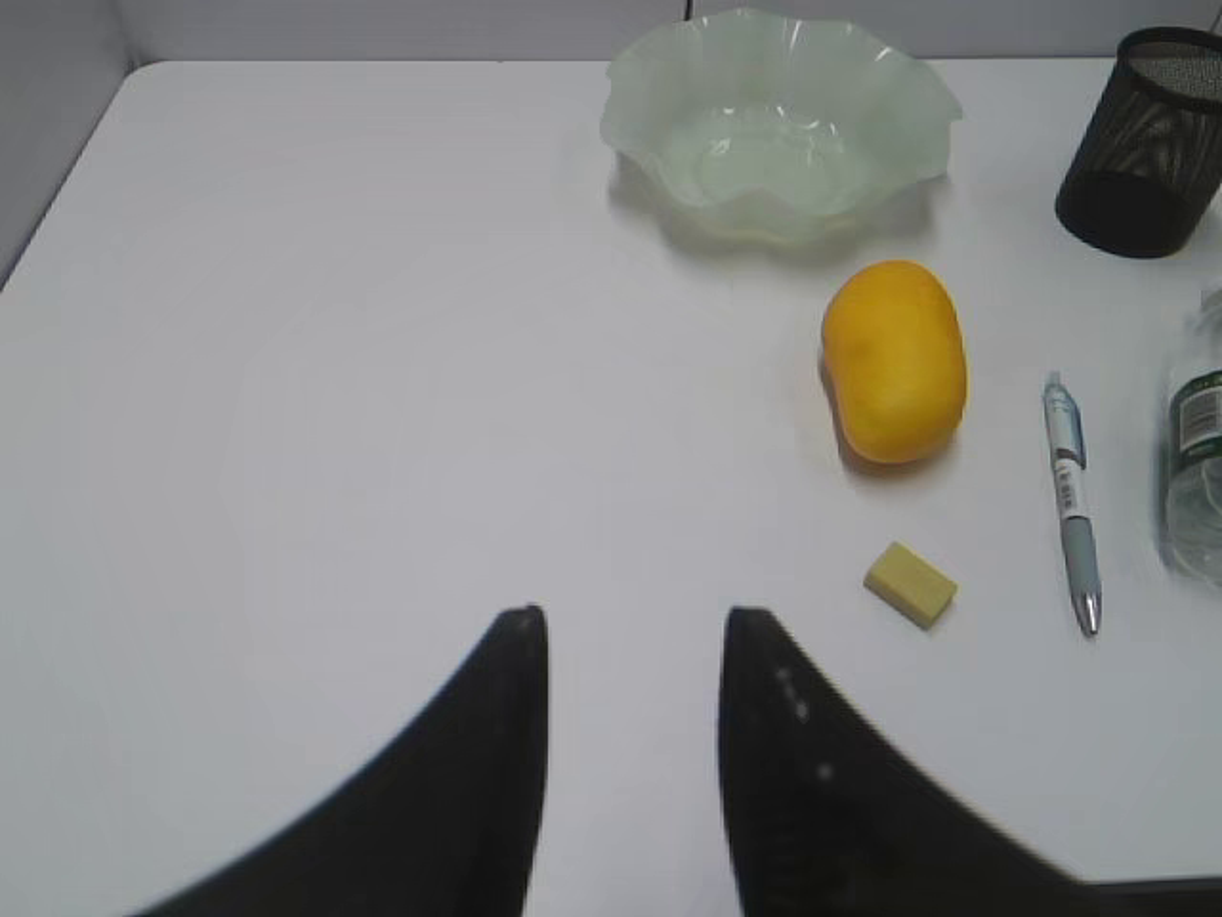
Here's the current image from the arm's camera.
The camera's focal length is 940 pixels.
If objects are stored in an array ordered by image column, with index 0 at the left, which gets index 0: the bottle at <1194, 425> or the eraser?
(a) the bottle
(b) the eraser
b
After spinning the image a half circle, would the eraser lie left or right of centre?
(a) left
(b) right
a
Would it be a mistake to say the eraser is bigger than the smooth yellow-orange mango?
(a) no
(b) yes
b
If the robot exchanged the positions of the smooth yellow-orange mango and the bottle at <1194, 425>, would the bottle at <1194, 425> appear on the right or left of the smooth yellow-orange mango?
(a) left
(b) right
a
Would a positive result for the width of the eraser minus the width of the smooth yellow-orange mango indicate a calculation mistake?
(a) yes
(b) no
a
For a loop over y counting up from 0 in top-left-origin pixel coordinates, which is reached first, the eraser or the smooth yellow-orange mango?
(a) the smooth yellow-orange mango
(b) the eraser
a
